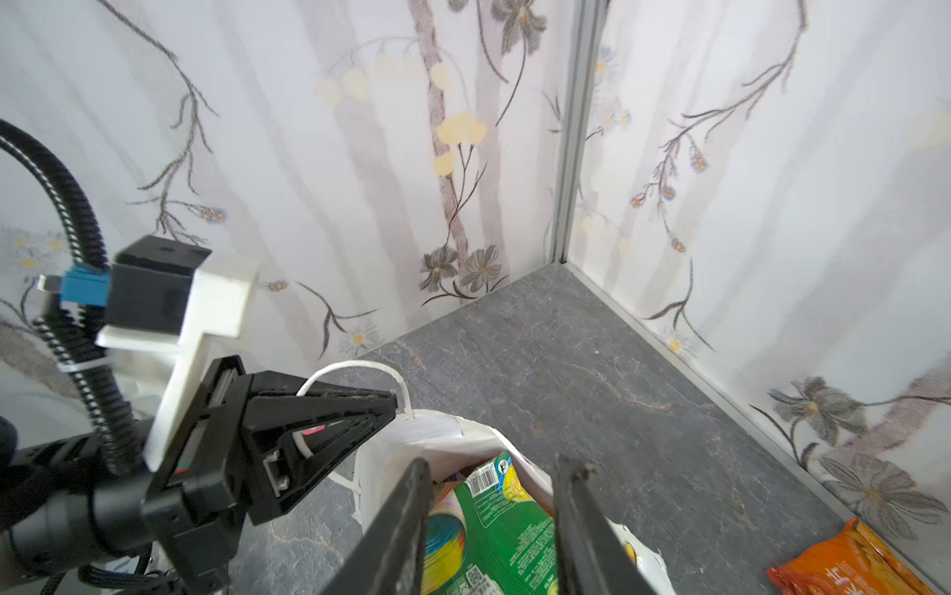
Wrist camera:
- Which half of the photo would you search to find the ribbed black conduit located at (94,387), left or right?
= left
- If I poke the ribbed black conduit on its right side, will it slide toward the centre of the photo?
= no
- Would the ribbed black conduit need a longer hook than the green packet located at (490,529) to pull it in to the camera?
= no
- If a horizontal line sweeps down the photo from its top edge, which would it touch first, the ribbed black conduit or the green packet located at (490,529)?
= the ribbed black conduit
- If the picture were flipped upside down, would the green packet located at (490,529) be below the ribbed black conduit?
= no
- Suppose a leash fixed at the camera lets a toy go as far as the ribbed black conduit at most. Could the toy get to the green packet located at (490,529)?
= no
